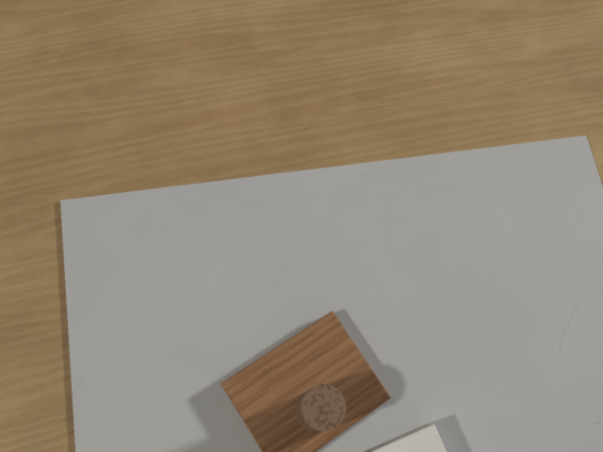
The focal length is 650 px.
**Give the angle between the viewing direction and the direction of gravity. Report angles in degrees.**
19°

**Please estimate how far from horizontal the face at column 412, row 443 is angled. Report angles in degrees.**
0°

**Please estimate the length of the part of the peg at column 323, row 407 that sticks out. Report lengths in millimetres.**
29 mm

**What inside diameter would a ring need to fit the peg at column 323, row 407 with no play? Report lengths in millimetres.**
18 mm

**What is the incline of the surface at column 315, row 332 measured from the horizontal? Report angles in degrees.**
0°

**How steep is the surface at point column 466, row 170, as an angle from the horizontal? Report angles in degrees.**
0°

